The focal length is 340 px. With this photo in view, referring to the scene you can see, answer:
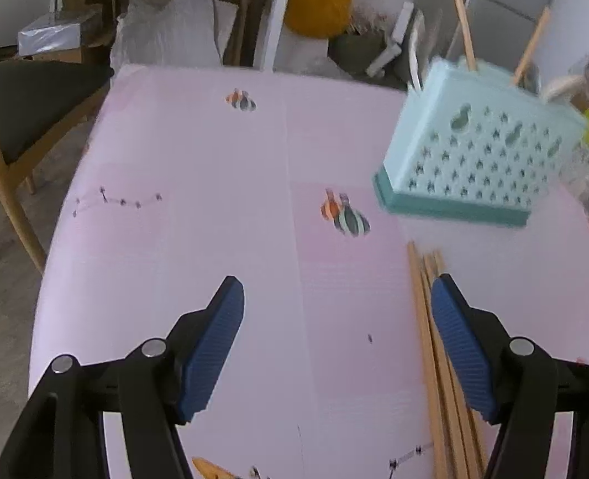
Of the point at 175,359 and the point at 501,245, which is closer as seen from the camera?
the point at 175,359

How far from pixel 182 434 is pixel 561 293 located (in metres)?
0.348

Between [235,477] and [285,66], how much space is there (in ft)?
5.902

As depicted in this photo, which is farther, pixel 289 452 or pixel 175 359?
pixel 289 452

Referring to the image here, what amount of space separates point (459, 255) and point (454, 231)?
3.3 cm

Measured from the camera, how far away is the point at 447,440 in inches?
6.68

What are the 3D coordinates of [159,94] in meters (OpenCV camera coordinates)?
(-0.183, -0.181, 0.393)

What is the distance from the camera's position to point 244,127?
366 mm

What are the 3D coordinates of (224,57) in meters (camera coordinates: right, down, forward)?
(-0.352, -0.833, 1.410)

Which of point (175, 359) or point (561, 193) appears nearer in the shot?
point (175, 359)

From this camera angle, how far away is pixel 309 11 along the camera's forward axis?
141.1 cm

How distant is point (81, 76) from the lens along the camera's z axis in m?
0.529

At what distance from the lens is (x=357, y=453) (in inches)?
6.34

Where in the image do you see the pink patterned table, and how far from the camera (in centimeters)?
(205, 199), 27.8 centimeters

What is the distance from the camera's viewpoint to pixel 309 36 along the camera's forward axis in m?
1.532

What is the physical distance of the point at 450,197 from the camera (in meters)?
0.295

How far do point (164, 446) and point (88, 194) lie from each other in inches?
10.56

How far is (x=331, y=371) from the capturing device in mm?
196
